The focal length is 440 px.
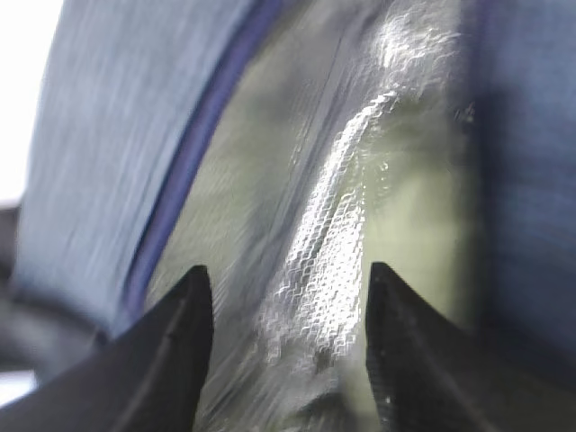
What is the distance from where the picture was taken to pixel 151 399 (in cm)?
7.0

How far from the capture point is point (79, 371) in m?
0.073

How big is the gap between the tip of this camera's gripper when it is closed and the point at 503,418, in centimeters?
7.0

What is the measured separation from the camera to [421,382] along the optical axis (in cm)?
7.5

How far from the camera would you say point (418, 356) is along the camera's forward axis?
3.05 inches

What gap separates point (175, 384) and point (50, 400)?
0.027 meters

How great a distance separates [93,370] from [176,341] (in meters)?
0.017

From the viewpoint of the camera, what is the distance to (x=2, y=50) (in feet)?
0.960

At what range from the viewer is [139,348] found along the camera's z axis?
79 millimetres

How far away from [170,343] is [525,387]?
0.194ft

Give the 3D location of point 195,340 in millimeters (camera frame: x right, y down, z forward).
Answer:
(-21, 32, 101)

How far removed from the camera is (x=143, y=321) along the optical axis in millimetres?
86

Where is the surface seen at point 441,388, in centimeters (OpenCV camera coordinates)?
(2.3, 2.8, 6.7)

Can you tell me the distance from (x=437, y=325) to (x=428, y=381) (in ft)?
0.057

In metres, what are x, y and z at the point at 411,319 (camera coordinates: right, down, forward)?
(0.024, 0.024, 0.088)

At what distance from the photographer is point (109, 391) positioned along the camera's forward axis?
66 millimetres

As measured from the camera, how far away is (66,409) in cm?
6.1

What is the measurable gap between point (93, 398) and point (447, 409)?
0.166 ft
